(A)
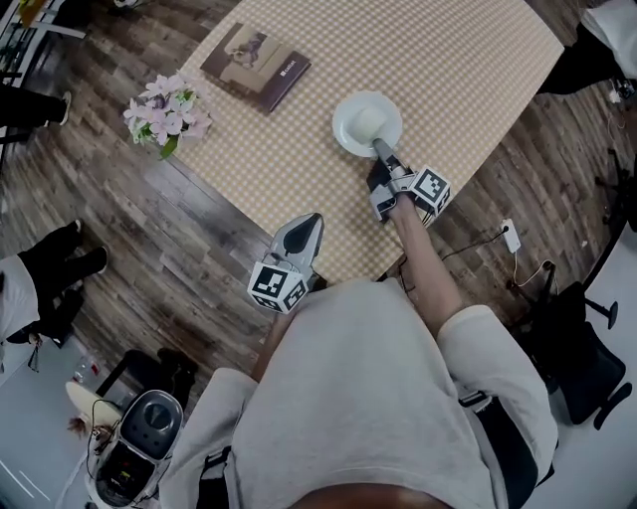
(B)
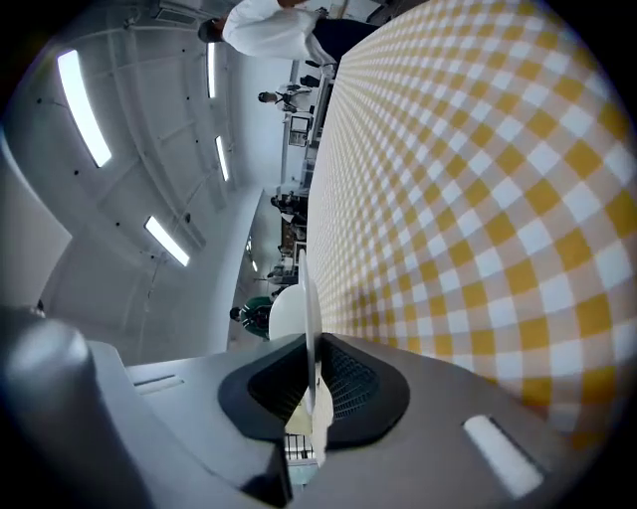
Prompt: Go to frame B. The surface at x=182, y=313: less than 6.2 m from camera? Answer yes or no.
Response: Yes

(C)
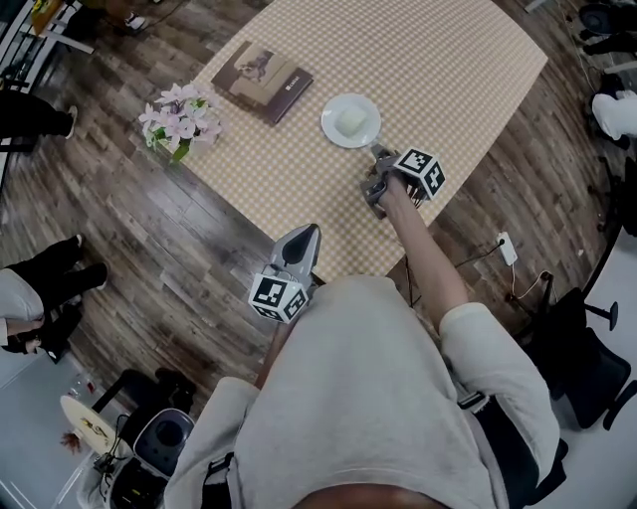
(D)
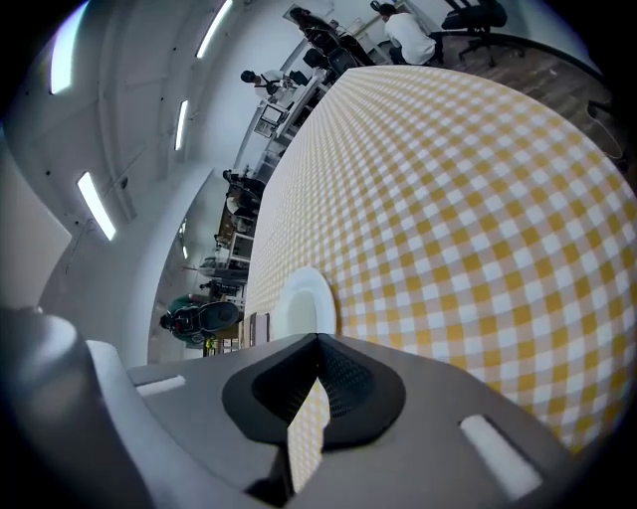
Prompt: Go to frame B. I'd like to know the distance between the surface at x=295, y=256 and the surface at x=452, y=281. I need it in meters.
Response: 3.63 m

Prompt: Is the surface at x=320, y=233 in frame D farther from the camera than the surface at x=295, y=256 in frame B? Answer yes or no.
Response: No

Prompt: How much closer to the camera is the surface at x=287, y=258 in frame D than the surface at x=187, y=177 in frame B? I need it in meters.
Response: 2.21 m

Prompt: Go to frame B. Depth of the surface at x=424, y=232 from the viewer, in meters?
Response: 0.09 m

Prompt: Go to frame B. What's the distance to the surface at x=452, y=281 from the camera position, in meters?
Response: 0.07 m

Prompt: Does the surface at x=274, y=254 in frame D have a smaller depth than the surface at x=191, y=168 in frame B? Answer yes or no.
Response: Yes

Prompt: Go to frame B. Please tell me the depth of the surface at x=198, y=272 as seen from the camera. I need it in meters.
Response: 3.22 m

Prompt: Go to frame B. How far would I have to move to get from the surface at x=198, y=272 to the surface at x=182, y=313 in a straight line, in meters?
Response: 1.08 m

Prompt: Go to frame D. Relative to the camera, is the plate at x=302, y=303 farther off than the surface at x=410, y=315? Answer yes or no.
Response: Yes

